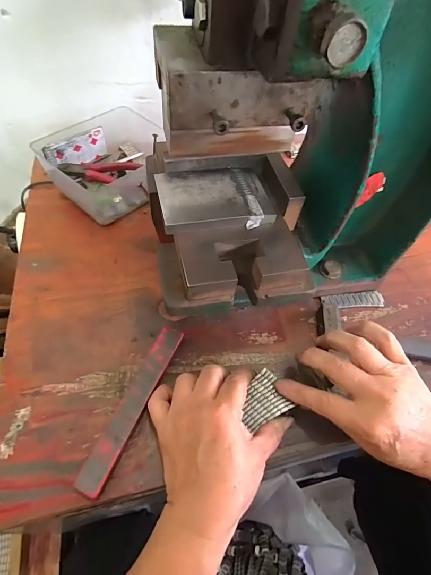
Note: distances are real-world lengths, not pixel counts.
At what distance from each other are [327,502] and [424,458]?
806 mm

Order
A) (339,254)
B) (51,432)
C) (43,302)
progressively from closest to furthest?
(51,432)
(43,302)
(339,254)

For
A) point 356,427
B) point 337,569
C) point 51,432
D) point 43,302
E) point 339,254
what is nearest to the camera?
point 356,427

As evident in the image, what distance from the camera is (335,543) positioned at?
1.964 feet

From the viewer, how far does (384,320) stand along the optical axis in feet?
1.217

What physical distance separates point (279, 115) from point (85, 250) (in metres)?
0.278

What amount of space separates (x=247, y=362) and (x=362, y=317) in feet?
0.487

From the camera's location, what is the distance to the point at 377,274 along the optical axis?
378 mm

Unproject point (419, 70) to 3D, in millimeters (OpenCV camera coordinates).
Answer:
(157, -167, 251)

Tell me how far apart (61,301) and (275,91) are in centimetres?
28.7

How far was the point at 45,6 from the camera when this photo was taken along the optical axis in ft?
1.315

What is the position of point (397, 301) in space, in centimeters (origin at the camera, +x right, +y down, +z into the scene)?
(21.6, 1.6, 38.5)

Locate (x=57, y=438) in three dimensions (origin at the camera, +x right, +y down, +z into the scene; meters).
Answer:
(-0.132, 0.126, 0.271)

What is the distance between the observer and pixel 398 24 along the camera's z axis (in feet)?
0.720

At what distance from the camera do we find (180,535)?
0.211m

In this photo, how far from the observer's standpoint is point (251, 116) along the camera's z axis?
0.220 metres

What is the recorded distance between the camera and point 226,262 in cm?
26.6

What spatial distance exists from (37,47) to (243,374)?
1.624ft

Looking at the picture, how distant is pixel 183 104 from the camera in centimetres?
20.6

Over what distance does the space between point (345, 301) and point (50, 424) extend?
0.325 metres

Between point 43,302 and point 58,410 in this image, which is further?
point 43,302

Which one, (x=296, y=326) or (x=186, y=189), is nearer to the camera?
(x=186, y=189)
